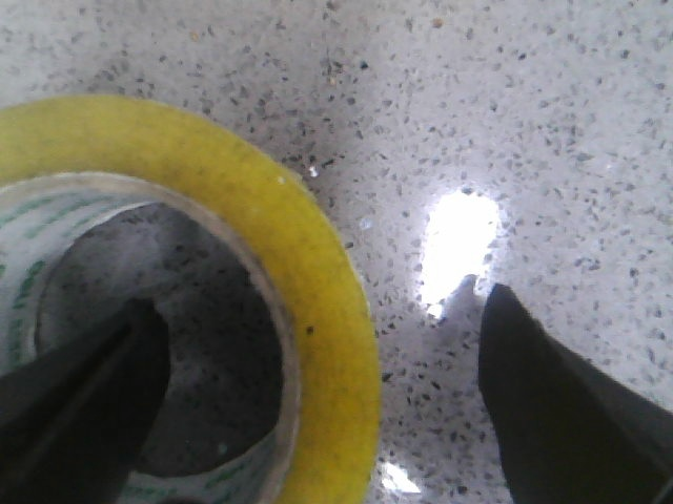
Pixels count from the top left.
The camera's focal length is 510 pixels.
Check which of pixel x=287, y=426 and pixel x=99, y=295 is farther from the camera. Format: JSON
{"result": "pixel x=99, y=295"}
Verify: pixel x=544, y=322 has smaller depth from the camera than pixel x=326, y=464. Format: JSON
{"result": false}
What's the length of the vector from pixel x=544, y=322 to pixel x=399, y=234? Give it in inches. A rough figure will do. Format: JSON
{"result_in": 2}
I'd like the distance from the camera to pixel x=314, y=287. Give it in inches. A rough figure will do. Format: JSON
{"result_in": 4}
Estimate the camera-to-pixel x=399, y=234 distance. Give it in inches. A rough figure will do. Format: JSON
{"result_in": 6}
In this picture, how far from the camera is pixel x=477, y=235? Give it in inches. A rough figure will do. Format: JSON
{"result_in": 6}
